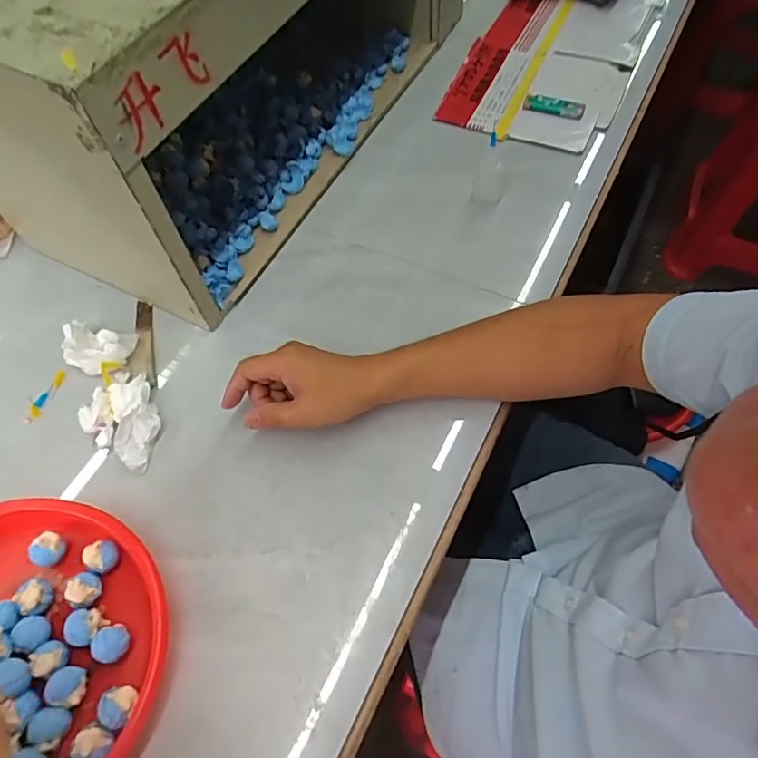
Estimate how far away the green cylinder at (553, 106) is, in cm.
73.6
